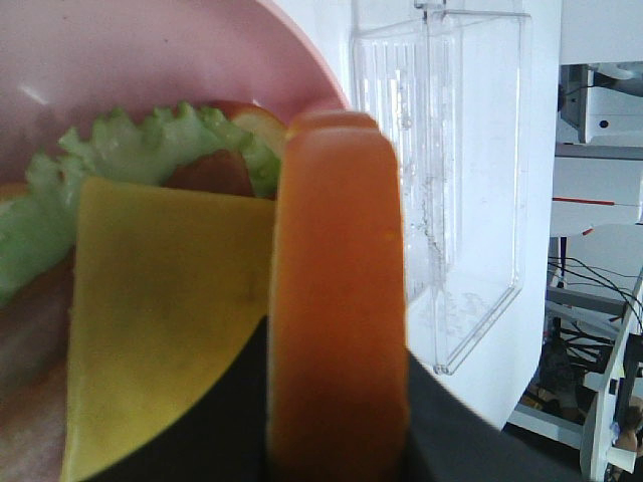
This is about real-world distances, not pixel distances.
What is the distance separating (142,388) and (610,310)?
259.4 cm

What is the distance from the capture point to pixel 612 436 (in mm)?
1668

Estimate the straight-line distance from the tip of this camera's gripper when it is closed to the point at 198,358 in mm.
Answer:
49

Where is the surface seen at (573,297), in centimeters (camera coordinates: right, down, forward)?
(131.1, 40.7, 258.5)

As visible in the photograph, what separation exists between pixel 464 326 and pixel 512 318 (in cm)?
26.3

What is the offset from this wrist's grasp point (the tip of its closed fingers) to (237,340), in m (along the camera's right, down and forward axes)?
(-0.027, 0.008, 0.043)

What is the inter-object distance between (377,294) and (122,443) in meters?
0.099

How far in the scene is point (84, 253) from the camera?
0.122m

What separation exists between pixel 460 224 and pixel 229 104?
0.262 metres

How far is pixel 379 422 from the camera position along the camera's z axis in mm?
67

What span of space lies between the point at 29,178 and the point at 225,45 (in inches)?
3.19

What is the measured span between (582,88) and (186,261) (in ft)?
10.120

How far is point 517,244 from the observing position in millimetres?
363

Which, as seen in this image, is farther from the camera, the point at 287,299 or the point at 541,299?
the point at 541,299

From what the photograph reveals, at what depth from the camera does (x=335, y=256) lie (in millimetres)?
68

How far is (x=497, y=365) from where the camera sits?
524mm

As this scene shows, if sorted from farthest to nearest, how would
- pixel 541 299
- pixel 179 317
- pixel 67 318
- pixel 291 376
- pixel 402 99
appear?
1. pixel 541 299
2. pixel 402 99
3. pixel 179 317
4. pixel 67 318
5. pixel 291 376

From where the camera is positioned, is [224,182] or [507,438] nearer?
[507,438]

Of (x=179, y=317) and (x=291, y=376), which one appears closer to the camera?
(x=291, y=376)

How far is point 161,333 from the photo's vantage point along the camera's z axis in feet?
0.459

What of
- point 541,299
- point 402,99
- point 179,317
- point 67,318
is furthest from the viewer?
point 541,299

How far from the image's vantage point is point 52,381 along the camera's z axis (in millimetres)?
118

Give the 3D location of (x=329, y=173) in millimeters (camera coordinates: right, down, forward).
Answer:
(1, -7, 72)

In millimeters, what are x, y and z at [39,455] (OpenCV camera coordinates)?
(-63, 53, 112)

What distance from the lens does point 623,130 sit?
2.762 metres

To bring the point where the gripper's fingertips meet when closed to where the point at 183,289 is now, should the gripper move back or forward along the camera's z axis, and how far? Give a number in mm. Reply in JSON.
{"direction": "forward", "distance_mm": 23}

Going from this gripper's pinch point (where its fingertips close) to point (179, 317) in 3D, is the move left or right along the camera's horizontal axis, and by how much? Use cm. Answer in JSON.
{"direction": "left", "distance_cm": 4.0}
